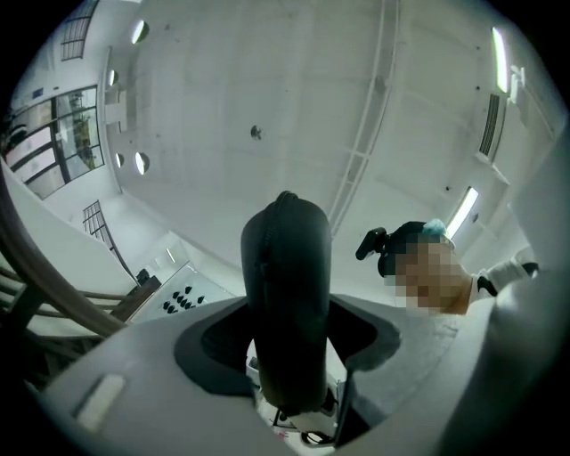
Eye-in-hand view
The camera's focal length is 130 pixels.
Estimate the true distance between the spot at pixel (333,238) and the spot at pixel (166,183). Answer in meters.
Answer: 5.28
Give the 3D distance separating the spot at pixel (394,137) and the spot at pixel (262,106). Answer in meters.
Answer: 2.09
Is the spot at pixel (166,183) set back farther from the camera than the spot at pixel (262,106)?
Answer: Yes.
Now determine: the spot at pixel (333,238) or the spot at pixel (394,137), which is farther from the camera?
Answer: spot at pixel (333,238)
How do the spot at pixel (240,122) and the spot at pixel (178,251) compare, which is closer to the camera?
Answer: spot at pixel (240,122)
